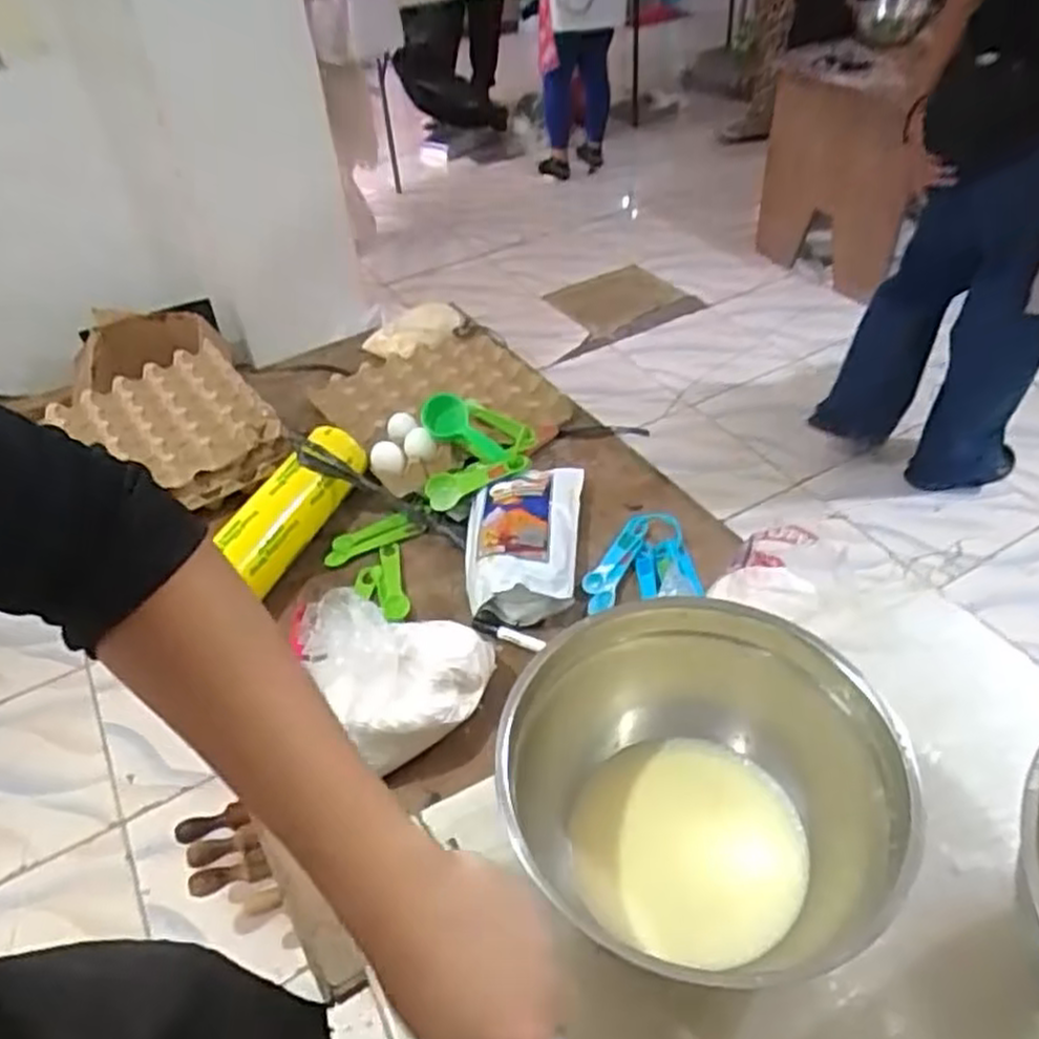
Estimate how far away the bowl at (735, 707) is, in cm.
55.6
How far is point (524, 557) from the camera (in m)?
0.926
